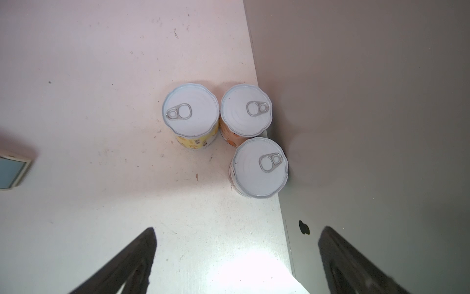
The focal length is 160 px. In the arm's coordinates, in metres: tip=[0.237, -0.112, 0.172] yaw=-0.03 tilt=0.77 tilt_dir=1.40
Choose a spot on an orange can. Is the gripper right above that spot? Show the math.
Orange can: pixel (245, 110)
Going straight down, the gripper lands at: (220, 214)
Offset right in the image ≈ 0.029 m
Offset up in the image ≈ 0.130 m
Image right, in the arm's axes = (cos(yaw), sin(yaw)) = (cos(-0.03), sin(-0.03)) = (1.000, -0.030)
Image up, in the arm's axes = (-sin(yaw), cos(yaw)) = (0.030, 1.000)
Move = offset right * image right + offset up * image up = 0.029 * (1.000, -0.030) + 0.130 * (0.030, 1.000) = (0.033, 0.129) m
Goal = tip + move = (0.237, -0.112) + (0.033, 0.129) = (0.270, 0.017) m
Distance to move = sqrt(0.033^2 + 0.129^2) = 0.133 m
Lined up (within 0.02 m)? 0.133 >= 0.02, so no
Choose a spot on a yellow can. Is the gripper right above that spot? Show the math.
Yellow can: pixel (190, 109)
Going straight down, the gripper lands at: (220, 214)
Offset right in the image ≈ -0.046 m
Offset up in the image ≈ 0.128 m
Image right, in the arm's axes = (cos(yaw), sin(yaw)) = (cos(-0.03), sin(-0.03)) = (1.000, -0.030)
Image up, in the arm's axes = (-sin(yaw), cos(yaw)) = (0.030, 1.000)
Move = offset right * image right + offset up * image up = -0.046 * (1.000, -0.030) + 0.128 * (0.030, 1.000) = (-0.042, 0.129) m
Goal = tip + move = (0.237, -0.112) + (-0.042, 0.129) = (0.195, 0.017) m
Distance to move = sqrt((-0.042)^2 + 0.129^2) = 0.136 m
Lined up (within 0.02 m)? 0.136 >= 0.02, so no
